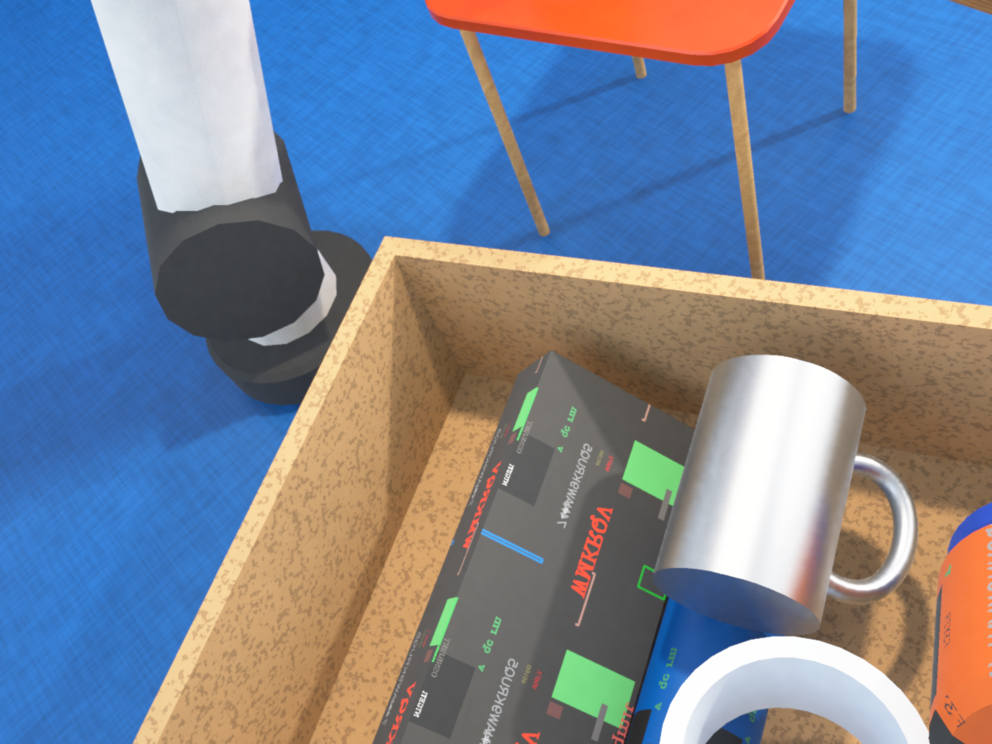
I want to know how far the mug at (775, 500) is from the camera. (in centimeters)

37.7 cm

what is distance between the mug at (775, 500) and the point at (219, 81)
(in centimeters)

31.4 cm

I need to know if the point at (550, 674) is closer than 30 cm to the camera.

no

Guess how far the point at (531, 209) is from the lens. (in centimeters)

62.6 cm

